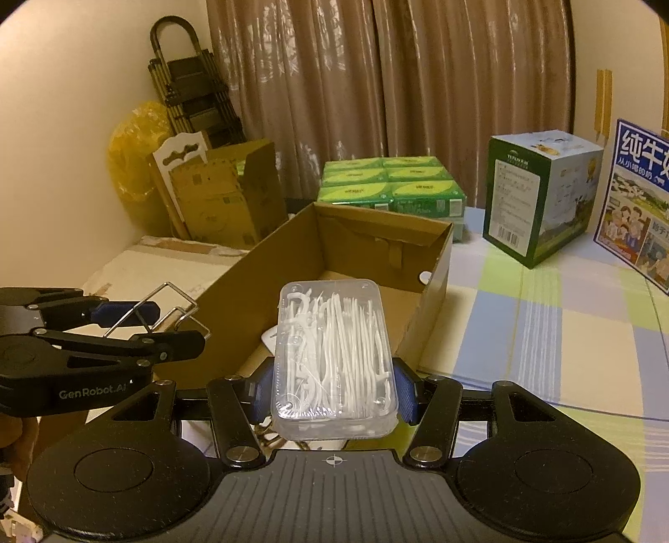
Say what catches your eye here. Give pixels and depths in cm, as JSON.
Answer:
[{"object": "checked tablecloth", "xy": [544, 326], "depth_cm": 37.7}, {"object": "folded trolley", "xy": [188, 84], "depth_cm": 136.0}]

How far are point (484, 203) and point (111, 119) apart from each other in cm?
189.1

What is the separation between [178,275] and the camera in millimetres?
1110

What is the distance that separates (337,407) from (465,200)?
0.491 meters

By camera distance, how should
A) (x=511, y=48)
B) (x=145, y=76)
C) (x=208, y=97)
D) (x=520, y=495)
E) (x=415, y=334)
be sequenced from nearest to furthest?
(x=520, y=495) → (x=415, y=334) → (x=511, y=48) → (x=145, y=76) → (x=208, y=97)

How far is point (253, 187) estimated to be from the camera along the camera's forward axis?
1128 mm

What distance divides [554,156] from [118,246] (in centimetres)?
174.6

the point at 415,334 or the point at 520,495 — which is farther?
the point at 415,334

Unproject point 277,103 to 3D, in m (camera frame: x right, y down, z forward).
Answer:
(-0.313, -1.038, 1.506)

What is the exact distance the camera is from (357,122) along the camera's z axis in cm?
143.1

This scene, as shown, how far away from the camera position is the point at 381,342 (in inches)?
5.31

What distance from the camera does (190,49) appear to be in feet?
4.387

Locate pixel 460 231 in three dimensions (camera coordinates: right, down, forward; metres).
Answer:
(0.232, -0.107, 0.535)

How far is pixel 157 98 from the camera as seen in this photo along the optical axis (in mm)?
1260

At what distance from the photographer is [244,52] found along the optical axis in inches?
54.19

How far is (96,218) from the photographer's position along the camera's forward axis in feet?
3.855

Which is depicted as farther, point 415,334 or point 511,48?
point 511,48

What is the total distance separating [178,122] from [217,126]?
299 mm
